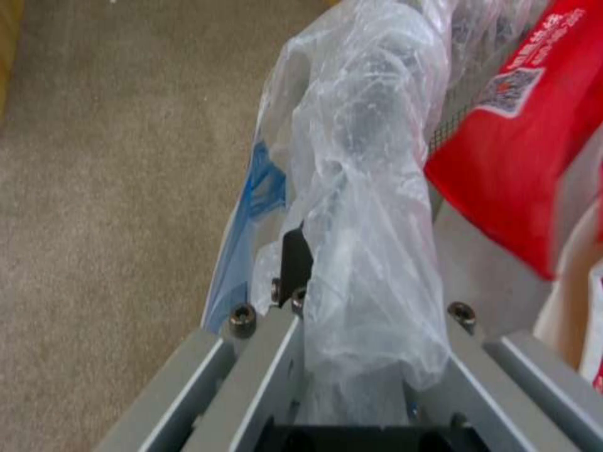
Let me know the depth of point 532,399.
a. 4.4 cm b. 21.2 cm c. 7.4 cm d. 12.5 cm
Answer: c
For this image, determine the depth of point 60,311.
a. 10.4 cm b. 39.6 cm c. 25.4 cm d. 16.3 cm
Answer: b
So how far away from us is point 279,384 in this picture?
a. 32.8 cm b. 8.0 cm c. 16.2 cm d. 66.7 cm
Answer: b
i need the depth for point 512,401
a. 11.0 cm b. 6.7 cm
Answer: b
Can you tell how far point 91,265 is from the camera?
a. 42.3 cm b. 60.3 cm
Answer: a
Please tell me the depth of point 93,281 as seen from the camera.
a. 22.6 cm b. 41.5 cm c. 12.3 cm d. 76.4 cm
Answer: b
